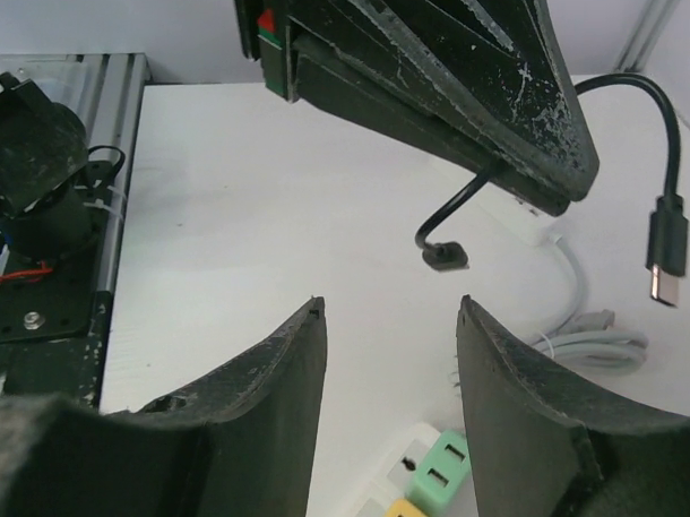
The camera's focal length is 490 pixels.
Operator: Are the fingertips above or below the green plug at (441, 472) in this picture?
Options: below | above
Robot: above
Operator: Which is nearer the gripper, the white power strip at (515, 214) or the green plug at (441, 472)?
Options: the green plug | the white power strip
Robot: the green plug
